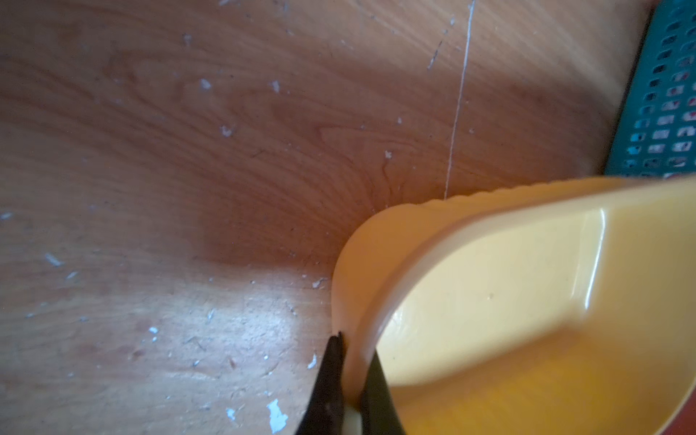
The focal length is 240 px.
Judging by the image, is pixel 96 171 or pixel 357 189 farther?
pixel 357 189

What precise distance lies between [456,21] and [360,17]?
0.196 ft

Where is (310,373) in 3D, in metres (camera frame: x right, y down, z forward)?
(-0.024, 0.087, 0.138)

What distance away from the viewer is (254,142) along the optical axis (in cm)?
10.8

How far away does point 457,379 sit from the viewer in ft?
0.568

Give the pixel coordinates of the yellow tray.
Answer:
[414, 240]

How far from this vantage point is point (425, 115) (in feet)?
0.457

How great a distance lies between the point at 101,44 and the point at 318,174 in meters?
0.087

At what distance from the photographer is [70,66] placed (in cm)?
8.2

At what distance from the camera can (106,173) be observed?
0.295 ft

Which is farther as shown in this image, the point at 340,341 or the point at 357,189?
the point at 357,189

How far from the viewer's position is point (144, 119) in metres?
0.092

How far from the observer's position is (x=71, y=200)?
8.7 centimetres

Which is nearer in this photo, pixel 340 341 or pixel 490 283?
pixel 340 341

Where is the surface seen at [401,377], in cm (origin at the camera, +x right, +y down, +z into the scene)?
(3.2, 10.1, 15.8)

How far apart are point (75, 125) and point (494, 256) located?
0.219 meters

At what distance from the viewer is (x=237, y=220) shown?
110mm

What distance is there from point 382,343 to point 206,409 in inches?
3.75
